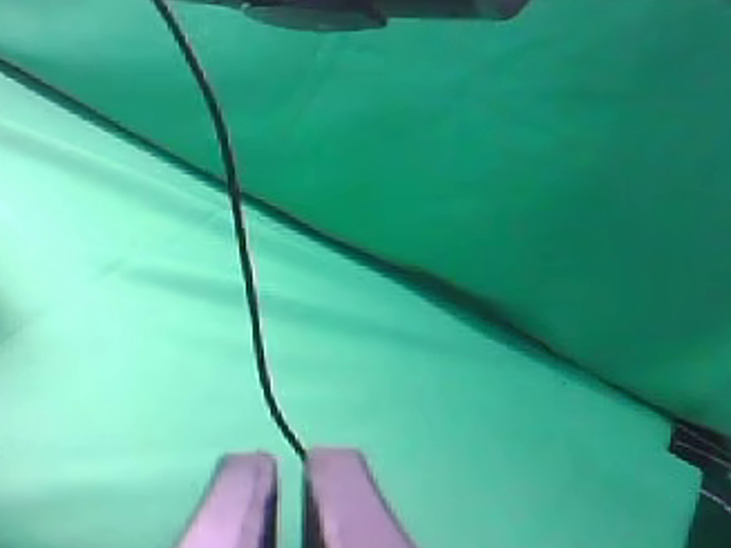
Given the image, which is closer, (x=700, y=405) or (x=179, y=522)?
(x=179, y=522)

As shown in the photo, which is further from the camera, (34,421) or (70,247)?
(70,247)

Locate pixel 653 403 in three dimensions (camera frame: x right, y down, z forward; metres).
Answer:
(0.208, 0.094, 0.823)

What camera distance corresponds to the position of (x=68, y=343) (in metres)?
0.655

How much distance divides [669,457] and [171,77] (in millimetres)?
460

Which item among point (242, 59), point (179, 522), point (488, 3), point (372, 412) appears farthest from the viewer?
point (242, 59)

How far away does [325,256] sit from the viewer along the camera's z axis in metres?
0.846

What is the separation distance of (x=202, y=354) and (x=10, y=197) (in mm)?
185

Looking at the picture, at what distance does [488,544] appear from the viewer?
0.652 m

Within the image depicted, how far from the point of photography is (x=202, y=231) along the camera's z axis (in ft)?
2.682

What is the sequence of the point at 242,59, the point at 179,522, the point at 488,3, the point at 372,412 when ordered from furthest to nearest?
the point at 242,59
the point at 372,412
the point at 179,522
the point at 488,3

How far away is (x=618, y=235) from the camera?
0.765 meters

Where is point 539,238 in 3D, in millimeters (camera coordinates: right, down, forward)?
(123, -26, 790)

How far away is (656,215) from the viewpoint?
2.447 ft

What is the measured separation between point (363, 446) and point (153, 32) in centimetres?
36.0

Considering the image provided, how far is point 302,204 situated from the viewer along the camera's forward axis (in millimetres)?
857

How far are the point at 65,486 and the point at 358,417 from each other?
20.4cm

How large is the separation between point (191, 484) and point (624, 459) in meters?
0.317

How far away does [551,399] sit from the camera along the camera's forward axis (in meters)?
0.795

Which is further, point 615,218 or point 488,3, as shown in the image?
point 615,218

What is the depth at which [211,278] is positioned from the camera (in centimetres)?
77.3

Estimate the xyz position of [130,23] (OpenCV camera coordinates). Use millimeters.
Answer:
(-180, -192, 828)

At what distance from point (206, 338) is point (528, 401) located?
234 millimetres
